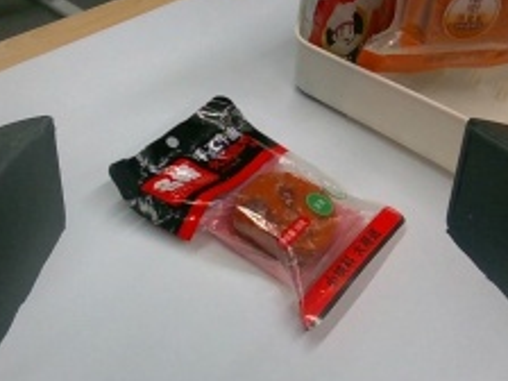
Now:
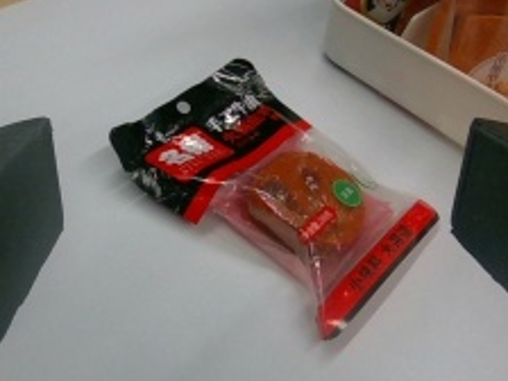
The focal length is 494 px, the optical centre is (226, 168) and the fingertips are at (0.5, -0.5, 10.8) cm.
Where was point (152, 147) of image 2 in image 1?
[147, 178]
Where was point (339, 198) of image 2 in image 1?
[312, 209]
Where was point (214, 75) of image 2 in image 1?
[198, 113]
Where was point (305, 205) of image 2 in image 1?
[282, 216]
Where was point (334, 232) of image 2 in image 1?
[309, 238]
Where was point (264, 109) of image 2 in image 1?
[244, 139]
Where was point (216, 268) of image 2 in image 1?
[209, 278]
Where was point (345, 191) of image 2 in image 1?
[318, 202]
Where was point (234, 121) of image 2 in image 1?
[218, 150]
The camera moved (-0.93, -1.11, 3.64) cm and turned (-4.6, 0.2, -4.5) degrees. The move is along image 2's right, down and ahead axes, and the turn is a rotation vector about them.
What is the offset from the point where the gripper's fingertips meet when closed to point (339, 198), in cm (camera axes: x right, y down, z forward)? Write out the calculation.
Same point in image 1: (312, 209)
Lens distortion: small
Without the rotation = (312, 209) rotated by (4.6, -0.2, 4.5) degrees = (308, 176)
Parallax in x = 308 − 339 = -31 px
Pixels from centre = 308 − 226 = 82 px
Depth = (focal length × move right − pixels from centre × move ahead) / parallax = (494 × (-0.93) − 82 × 3.64) / (-31) = (-459.42 − 298.48) / (-31) = -757.9 / (-31) = 24.4 cm
Right of the camera = (x − centre x) × depth / focal length = (339 − 226) × 24.4 / 494 = 5.6 cm
Down from the camera = (y − centre y) × depth / focal length = (198 − 168) × 24.4 / 494 = 1.5 cm
From the fingertips = (right, down, depth) − fingertips = (5.6, 1.5, 24.4) − (0.5, -0.5, 10.8) = (5.1, 2.0, 13.6) cm
If I closed now, would that point be between the fingertips? no
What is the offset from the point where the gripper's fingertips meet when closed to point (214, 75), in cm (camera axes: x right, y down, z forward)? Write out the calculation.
Same point in image 1: (198, 113)
Lens distortion: small
Without the rotation = (198, 113) rotated by (4.6, -0.2, 4.5) degrees = (202, 70)
Parallax in x = 202 − 214 = -12 px
Pixels from centre = 202 − 226 = -24 px
Depth = (focal length × move right − pixels from centre × move ahead) / parallax = (494 × (-0.93) − (-24) × 3.64) / (-12) = (-459.42 − (-87.36)) / (-12) = -372.06 / (-12) = 31.0 cm
Right of the camera = (x − centre x) × depth / focal length = (214 − 226) × 31.0 / 494 = -0.8 cm
Down from the camera = (y − centre y) × depth / focal length = (75 − 168) × 31.0 / 494 = -5.8 cm
From the fingertips = (right, down, depth) − fingertips = (-0.8, -5.8, 31.0) − (0.5, -0.5, 10.8) = (-1.3, -5.3, 20.2) cm
If I closed now, would that point be between the fingertips? no
